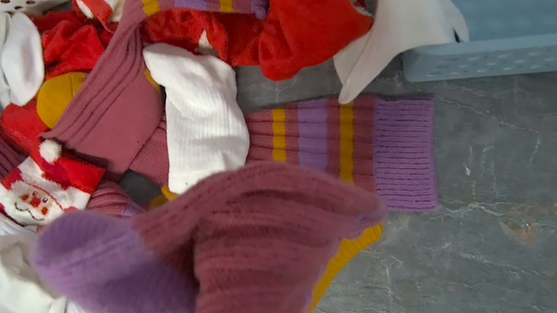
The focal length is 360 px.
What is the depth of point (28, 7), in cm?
35.5
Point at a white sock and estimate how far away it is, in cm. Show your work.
Pixel: (208, 133)
Endpoints: (166, 118), (237, 105)
Span in pixels = √((237 − 166)² + (118 − 105)²) = 72 px
Real span ≈ 5.7 cm
Distance from the camera = focal length × real span / span in pixels = 360 × 5.7 / 72 = 28.5 cm
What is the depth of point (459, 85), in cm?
25.5
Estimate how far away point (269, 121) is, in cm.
28.7
